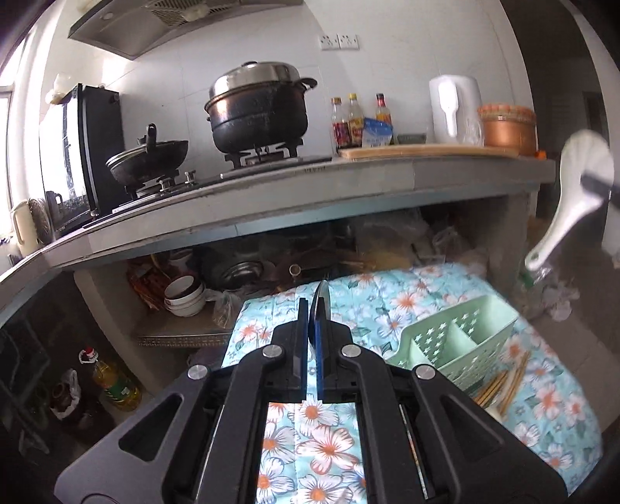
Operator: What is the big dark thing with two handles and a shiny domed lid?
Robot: A cooking pot
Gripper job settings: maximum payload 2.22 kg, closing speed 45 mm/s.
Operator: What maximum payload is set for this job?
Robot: 2.22 kg
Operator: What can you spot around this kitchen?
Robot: There is a large lidded pot, a wok, some bottles, a stack of bowls, chopsticks, a white spoon and a divided plastic holder.
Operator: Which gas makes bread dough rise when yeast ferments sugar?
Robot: Carbon dioxide
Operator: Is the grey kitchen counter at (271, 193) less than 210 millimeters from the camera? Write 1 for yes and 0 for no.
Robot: 0
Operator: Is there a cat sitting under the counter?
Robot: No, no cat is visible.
